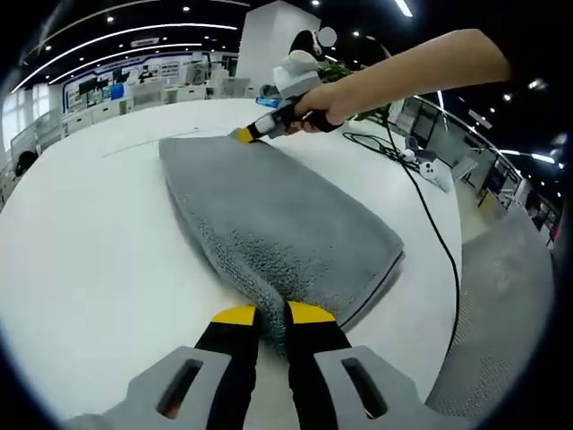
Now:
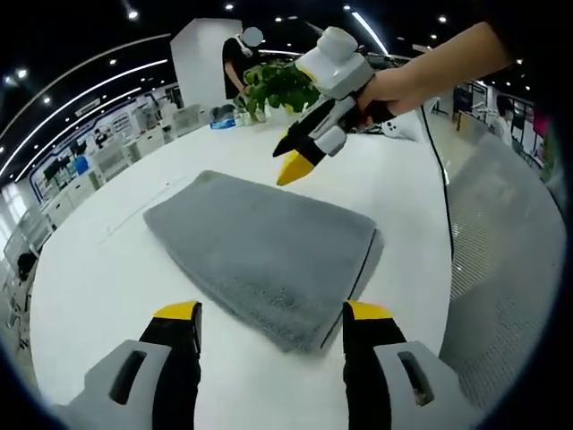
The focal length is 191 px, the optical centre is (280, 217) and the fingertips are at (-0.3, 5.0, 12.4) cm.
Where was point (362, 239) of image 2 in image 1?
[386, 253]
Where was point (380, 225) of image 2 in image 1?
[405, 248]
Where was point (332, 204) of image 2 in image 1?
[365, 207]
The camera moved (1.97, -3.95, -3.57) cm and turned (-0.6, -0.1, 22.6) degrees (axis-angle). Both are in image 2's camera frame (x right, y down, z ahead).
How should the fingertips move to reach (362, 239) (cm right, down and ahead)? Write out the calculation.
Same point in image 1: (386, 253)
Lens distortion: too large to triangulate
Estimated depth: about 22.1 cm
Right of the camera: about 10.1 cm
Down from the camera: about 2.7 cm
Offset = (right, down, depth) - fingertips = (10.1, 2.7, 22.1) - (-0.3, 5.0, 12.4) = (10.4, -2.3, 9.7) cm
Is that point where the fingertips would close? no
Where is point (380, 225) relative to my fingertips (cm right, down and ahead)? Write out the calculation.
Same point in image 1: (405, 248)
Lens distortion: too large to triangulate
Estimated depth: about 23.8 cm
Right of the camera: about 13.8 cm
Down from the camera: about 1.1 cm
Offset = (right, down, depth) - fingertips = (13.8, 1.1, 23.8) - (-0.3, 5.0, 12.4) = (14.1, -3.9, 11.4) cm
Is that point where the fingertips would close? no
